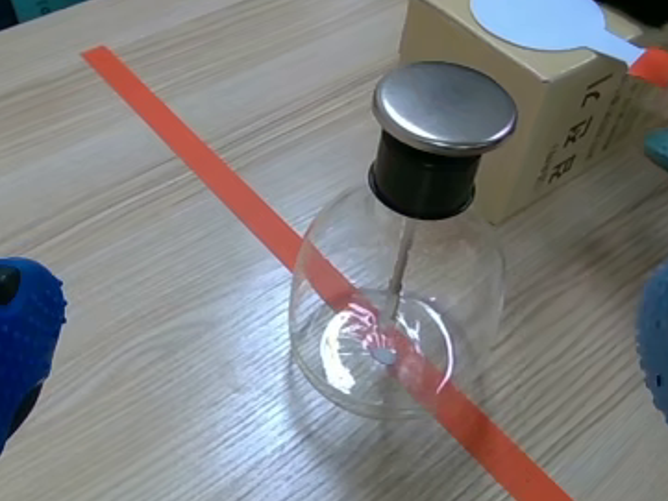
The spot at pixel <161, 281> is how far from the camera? 38.3 cm
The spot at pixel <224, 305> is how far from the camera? 37.6 cm
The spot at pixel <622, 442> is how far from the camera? 34.2 cm
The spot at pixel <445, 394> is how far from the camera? 33.6 cm
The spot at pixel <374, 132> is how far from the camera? 47.2 cm
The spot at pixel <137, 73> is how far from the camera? 50.0 cm
